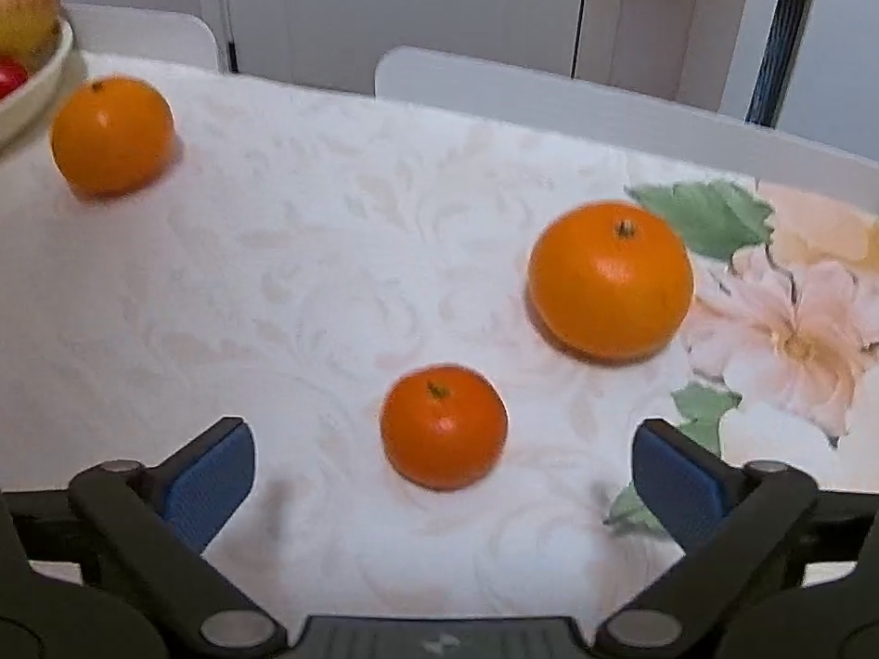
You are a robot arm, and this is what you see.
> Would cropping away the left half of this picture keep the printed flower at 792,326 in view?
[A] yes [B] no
A
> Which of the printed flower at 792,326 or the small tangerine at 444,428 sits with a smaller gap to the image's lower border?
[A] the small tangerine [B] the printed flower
A
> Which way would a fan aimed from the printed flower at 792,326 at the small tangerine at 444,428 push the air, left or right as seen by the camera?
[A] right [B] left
B
